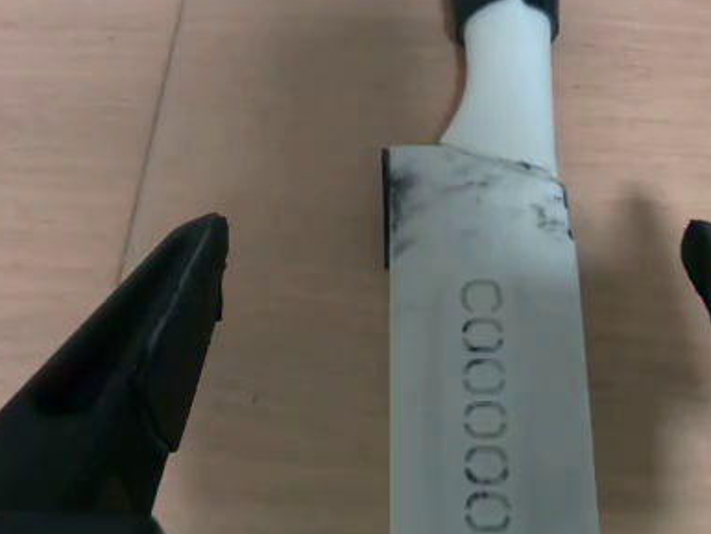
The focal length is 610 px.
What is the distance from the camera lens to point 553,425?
0.12 meters

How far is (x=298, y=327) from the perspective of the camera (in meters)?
0.15

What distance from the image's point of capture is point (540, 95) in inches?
6.06

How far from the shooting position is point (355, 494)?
137 mm

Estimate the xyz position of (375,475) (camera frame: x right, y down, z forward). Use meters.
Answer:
(0.005, 0.048, 0.138)

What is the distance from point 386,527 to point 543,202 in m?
0.08

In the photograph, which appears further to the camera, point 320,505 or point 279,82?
point 279,82

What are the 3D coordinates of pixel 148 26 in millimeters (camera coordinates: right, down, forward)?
(-66, -78, 200)

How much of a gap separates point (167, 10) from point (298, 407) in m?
0.14

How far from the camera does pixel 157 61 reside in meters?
0.19

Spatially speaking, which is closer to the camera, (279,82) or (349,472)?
(349,472)

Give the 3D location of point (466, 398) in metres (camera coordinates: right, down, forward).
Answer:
(0.024, 0.028, 0.126)

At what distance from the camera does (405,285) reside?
0.14 metres

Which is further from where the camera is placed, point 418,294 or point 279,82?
point 279,82

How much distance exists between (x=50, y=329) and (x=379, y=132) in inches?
4.00

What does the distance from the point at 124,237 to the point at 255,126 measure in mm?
48

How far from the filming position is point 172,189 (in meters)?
0.17

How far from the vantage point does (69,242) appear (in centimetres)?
17.0

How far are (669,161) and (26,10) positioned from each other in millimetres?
209

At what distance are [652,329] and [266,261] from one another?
101 millimetres

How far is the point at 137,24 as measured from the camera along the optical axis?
20.0 cm
